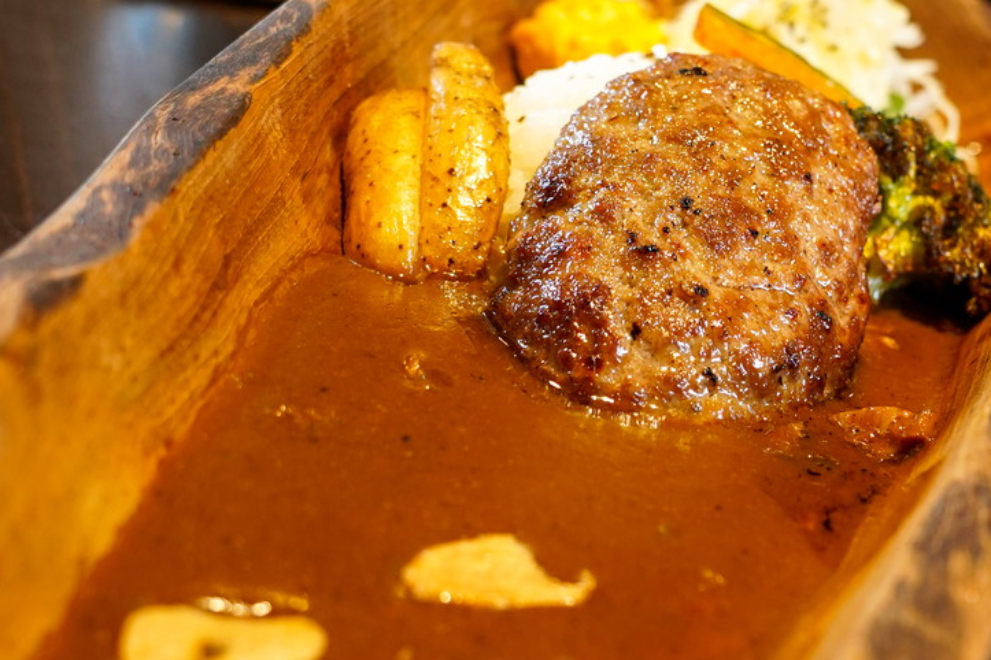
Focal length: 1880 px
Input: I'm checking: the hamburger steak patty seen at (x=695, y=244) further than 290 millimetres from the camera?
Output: Yes
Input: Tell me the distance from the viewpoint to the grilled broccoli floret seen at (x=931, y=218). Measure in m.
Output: Around 0.427 metres
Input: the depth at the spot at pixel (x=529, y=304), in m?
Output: Around 0.358 metres
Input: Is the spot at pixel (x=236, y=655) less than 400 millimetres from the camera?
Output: Yes
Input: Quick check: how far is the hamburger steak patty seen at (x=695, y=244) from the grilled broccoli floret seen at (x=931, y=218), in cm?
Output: Around 8.3 centimetres
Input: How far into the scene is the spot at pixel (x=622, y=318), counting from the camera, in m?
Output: Around 0.352 metres
